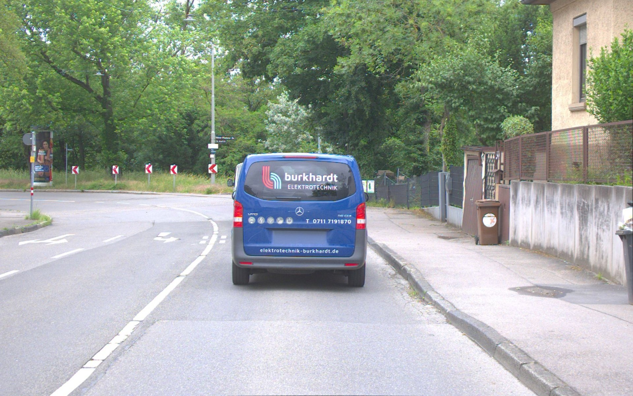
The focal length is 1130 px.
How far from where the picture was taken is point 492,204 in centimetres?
2296

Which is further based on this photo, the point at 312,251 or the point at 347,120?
the point at 347,120

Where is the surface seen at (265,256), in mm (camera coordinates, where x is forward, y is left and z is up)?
(14643, 629, -802)

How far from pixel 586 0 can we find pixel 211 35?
52322 mm

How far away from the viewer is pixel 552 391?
7.62 m

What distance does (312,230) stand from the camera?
48.0 feet

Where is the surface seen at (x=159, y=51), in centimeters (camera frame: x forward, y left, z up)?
(6788, 934, 849)

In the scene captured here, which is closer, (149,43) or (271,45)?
(271,45)

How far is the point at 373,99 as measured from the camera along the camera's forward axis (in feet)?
142

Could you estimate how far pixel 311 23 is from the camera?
1804 inches

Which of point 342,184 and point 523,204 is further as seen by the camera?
point 523,204

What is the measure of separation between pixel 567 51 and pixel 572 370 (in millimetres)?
16653

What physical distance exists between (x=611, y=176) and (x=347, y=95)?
1324 inches

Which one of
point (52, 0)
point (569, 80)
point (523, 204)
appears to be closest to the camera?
point (523, 204)

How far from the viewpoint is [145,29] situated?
67.7 metres

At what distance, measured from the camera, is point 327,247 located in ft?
48.1

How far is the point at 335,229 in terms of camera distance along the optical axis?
14616 mm

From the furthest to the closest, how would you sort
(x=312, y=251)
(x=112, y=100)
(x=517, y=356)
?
(x=112, y=100), (x=312, y=251), (x=517, y=356)

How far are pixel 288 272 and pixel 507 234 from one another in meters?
9.38

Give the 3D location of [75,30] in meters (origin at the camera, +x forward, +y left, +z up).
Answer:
(65.55, 13.88, 9.43)

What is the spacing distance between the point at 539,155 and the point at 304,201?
7535 mm

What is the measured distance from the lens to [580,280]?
15.7 metres

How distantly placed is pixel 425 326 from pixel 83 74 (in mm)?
63719
